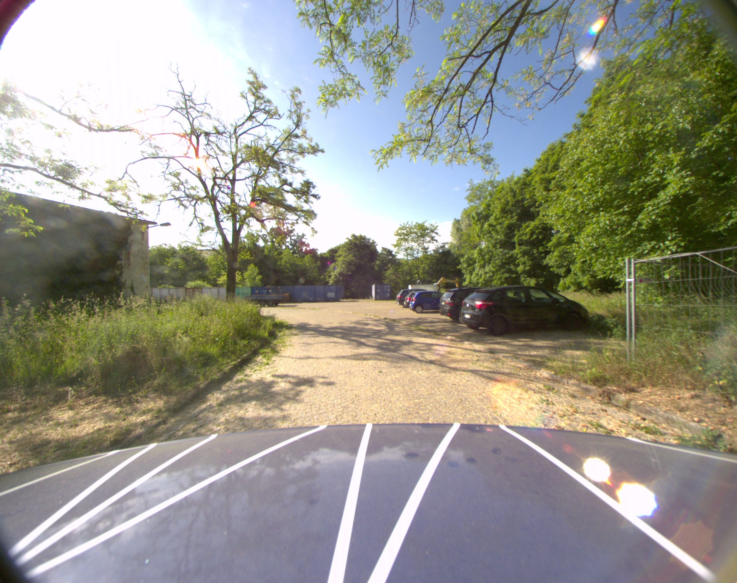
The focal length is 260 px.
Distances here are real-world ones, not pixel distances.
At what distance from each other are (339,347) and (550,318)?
7.07 m

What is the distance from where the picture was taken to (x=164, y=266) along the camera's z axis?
6050 cm

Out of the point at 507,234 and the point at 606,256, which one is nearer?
the point at 606,256

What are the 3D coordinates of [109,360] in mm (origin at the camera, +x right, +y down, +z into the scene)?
(-4553, 1154, 4525)

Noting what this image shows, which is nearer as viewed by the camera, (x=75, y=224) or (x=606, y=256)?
(x=75, y=224)

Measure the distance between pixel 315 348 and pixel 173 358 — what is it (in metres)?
3.73

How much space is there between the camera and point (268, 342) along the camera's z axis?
882cm

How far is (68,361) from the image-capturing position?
178 inches

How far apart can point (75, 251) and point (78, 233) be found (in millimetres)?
838

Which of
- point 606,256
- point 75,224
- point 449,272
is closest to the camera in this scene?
point 75,224

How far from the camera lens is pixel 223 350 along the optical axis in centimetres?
654

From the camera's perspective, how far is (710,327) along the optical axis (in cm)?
590

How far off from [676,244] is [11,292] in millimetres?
25637

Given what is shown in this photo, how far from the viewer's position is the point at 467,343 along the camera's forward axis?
8.16 m

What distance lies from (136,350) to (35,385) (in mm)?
1326

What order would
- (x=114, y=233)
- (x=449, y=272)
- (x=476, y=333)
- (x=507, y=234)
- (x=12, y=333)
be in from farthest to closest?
(x=449, y=272)
(x=507, y=234)
(x=114, y=233)
(x=476, y=333)
(x=12, y=333)

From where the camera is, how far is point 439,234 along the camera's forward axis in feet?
173

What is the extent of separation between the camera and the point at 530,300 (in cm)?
864

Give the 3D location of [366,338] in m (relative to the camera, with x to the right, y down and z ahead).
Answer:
(-0.12, 1.57, 9.19)

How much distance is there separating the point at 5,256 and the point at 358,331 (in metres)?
12.7

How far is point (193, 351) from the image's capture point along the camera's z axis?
5267 mm

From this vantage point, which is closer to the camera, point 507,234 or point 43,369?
point 43,369

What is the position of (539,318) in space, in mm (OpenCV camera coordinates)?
(5626, 807, 8580)
